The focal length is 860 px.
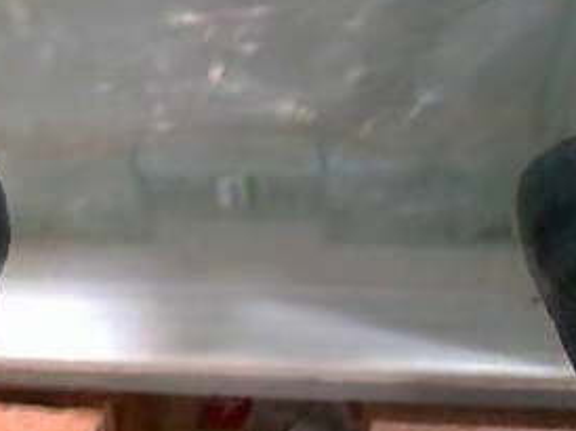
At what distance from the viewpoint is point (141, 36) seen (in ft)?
1.41

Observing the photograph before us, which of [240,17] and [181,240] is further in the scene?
[181,240]

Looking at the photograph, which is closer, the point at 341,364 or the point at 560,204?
the point at 560,204

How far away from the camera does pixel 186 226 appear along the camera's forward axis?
527 mm

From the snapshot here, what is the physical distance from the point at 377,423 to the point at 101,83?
24.3cm

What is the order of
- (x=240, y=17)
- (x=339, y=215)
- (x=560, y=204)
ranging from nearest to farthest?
1. (x=560, y=204)
2. (x=240, y=17)
3. (x=339, y=215)

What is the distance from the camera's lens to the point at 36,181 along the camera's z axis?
1.668 feet

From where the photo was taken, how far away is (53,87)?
0.46 meters

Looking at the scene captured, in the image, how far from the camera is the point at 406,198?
1.637ft

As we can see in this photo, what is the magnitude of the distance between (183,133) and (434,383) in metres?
0.19

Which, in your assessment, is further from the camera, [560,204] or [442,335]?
[442,335]

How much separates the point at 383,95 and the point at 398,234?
0.10 m

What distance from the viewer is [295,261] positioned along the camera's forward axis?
509mm

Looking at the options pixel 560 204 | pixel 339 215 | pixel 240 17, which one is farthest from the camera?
pixel 339 215

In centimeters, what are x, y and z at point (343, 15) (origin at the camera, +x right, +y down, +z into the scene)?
(2.6, -9.7, 41.1)

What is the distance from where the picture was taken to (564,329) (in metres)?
0.10

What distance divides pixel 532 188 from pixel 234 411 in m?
0.66

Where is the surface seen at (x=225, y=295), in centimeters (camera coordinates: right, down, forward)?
(-3.7, 4.6, 49.6)

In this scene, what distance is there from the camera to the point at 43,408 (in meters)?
0.51

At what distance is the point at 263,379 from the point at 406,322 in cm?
8.4

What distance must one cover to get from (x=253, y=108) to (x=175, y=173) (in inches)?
2.75

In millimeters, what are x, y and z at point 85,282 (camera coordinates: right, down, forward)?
(-122, 40, 507)

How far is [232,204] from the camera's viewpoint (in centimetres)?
51.4
